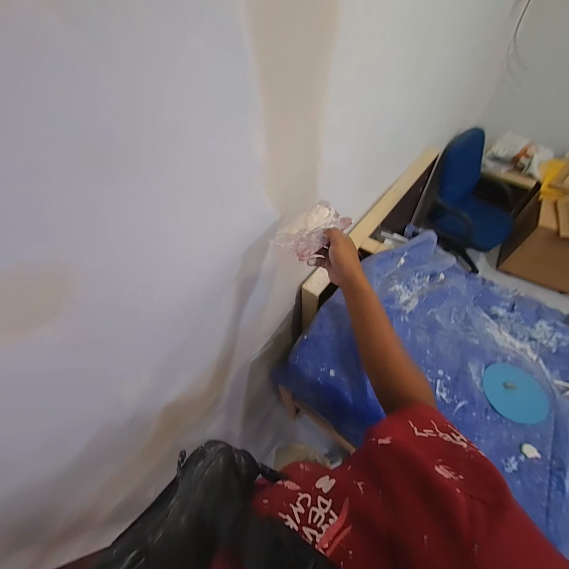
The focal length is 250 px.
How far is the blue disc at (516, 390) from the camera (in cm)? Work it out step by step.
Edge pixels: (482, 377), (549, 411)
True size ~ 20.0 cm
Apparent size = sqrt((549 - 482)**2 + (411 - 377)**2) = 75 px
Distance from the camera = focal length * true size / apparent size = 250 * 20.0 / 75 = 66.7 cm
